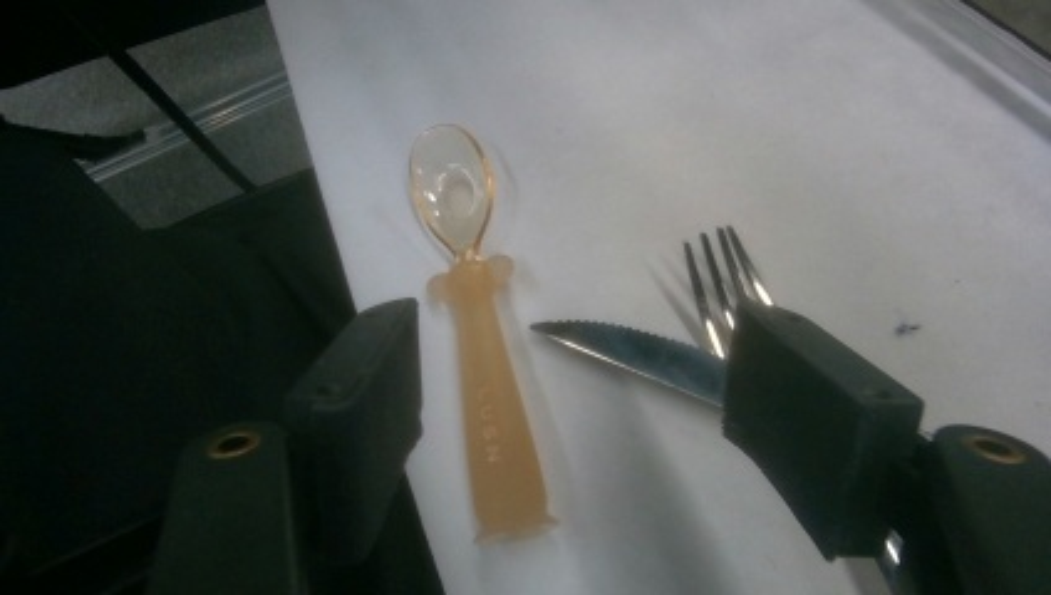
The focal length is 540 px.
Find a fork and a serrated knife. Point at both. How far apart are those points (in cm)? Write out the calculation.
Fork: at (720, 318), depth ≈ 15.6 cm
Serrated knife: at (670, 363), depth ≈ 14.8 cm
Difference across the image ≈ 2.0 cm
Depth difference = 15.6 - 14.8 = 0.8 cm
Distance = sqrt(difference across the image^2 + depth difference^2) = sqrt(2.0^2 + 0.8^2) = 2.2 cm
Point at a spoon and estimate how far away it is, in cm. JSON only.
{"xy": [449, 169], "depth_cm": 19.5}
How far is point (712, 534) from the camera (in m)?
0.132
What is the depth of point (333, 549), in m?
0.068
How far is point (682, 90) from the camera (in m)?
0.197
